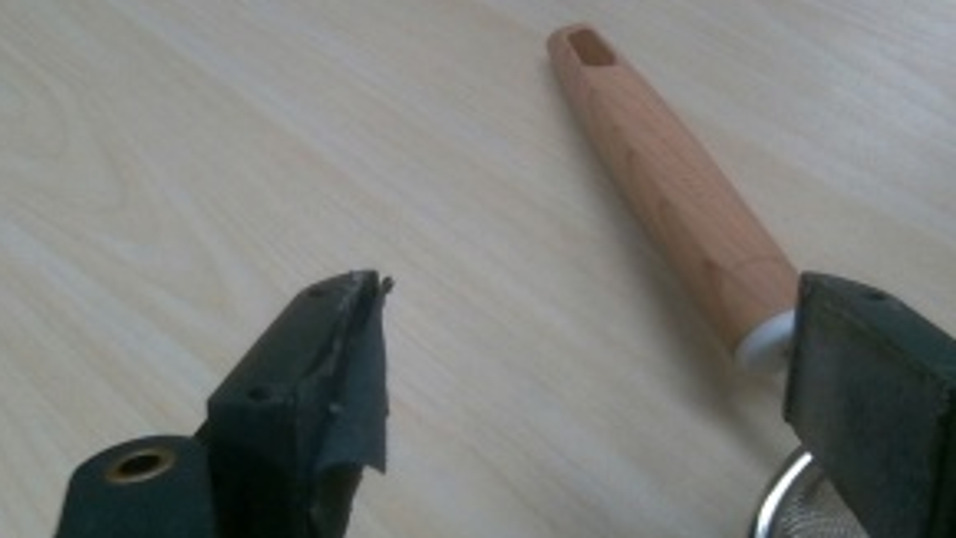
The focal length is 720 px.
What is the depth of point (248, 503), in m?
0.067
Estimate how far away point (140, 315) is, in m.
0.168
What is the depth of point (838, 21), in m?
0.232
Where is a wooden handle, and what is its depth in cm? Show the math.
Pixel: (703, 226)
Endpoints: (629, 206), (705, 153)
Apparent size = √((705 - 629)² + (206 - 153)²) = 93 px
Actual size ≈ 2.2 cm
Depth = focal length × actual size / apparent size = 720 × 2.2 / 93 = 17.0 cm
